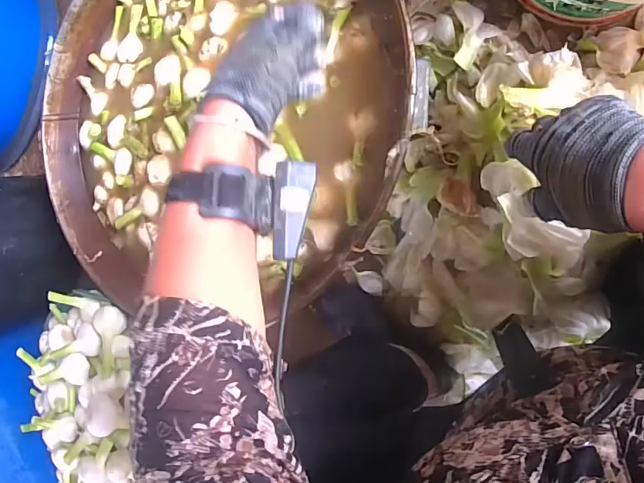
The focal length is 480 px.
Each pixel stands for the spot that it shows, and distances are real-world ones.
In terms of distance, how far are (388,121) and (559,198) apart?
0.299 meters

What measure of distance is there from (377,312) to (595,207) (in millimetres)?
474

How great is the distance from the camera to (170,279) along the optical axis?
0.287 metres

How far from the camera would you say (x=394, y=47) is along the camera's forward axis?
51.9 centimetres

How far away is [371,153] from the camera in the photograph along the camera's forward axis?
21.74 inches

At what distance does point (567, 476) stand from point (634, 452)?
0.036 metres

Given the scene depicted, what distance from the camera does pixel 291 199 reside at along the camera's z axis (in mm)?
321

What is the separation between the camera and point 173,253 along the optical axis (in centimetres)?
28.8

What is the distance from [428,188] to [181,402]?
42.5cm

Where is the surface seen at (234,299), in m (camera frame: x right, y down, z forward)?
(-0.059, 0.039, 0.316)

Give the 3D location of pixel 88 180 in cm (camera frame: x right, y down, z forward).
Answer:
(-41.3, -10.6, 75.3)

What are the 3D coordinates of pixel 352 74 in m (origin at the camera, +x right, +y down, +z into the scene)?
(0.031, -0.199, 0.543)

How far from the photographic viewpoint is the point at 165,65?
0.649 m

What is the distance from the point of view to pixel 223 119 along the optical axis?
29.6 cm

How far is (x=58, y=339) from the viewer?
0.722 metres

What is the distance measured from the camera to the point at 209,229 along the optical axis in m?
0.293

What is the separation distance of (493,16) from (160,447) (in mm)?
651
